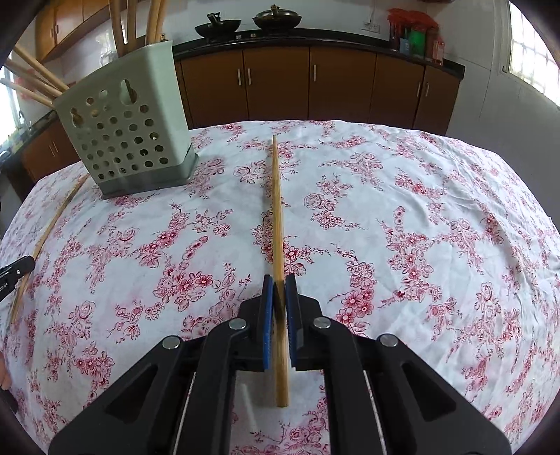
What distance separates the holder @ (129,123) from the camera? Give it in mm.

136 mm.

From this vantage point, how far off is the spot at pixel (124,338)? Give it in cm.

9.9 cm.

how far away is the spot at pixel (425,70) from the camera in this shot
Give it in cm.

86.7 cm.

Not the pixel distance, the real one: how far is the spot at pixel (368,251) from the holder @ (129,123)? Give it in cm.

21.8 cm.

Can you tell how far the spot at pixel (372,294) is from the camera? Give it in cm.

12.0 cm.

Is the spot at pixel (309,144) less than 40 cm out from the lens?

Yes.

